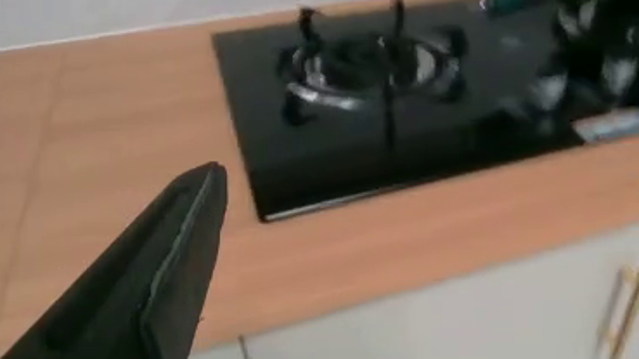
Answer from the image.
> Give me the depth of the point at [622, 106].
The point at [622, 106] sits about 568 mm away.
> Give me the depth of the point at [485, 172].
The point at [485, 172] sits about 506 mm away.
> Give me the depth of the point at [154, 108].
The point at [154, 108] sits about 644 mm away.
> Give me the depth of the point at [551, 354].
The point at [551, 354] sits about 589 mm away.
